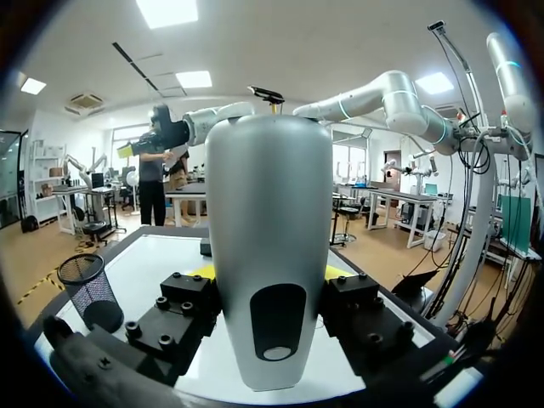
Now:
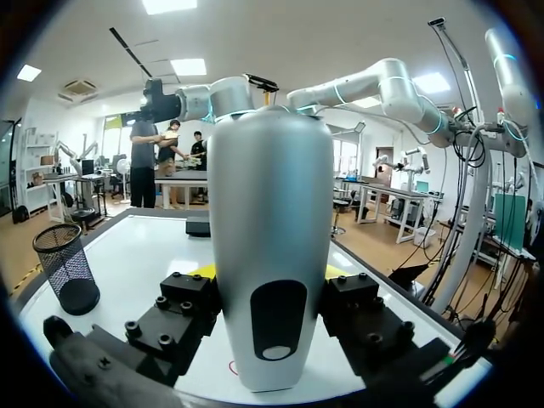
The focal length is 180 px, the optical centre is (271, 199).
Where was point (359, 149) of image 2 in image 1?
[368, 154]
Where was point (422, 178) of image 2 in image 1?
[430, 181]
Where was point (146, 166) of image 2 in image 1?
[155, 179]
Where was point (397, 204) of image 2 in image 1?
[407, 208]
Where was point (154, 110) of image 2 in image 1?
[163, 139]
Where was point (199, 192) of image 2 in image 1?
hidden
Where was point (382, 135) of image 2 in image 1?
[390, 139]
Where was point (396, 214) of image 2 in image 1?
[406, 218]
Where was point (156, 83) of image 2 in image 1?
[163, 110]
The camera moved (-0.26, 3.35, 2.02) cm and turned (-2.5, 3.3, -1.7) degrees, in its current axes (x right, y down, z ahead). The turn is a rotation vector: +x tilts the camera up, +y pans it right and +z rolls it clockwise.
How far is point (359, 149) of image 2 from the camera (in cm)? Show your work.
In image 1: (368, 154)
Lens distortion: too large to triangulate
Depth by eye ≈ 496.2 cm
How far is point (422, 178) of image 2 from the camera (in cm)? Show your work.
In image 1: (430, 181)
Lens distortion: too large to triangulate
Depth by eye ≈ 360.3 cm
